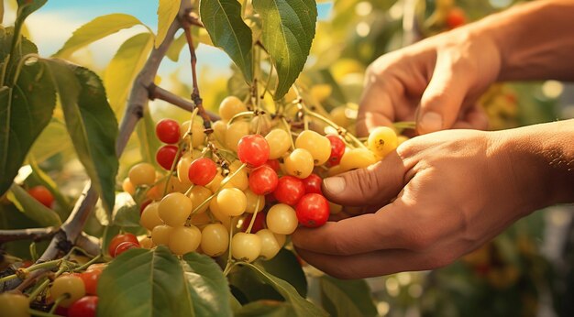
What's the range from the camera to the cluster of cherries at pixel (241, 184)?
51 cm

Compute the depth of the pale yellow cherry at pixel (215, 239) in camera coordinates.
50 cm

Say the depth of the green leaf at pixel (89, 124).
45 cm

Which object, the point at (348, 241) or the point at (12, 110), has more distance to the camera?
the point at (348, 241)

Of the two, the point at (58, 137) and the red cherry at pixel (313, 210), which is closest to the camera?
the red cherry at pixel (313, 210)

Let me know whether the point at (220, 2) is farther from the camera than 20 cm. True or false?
true

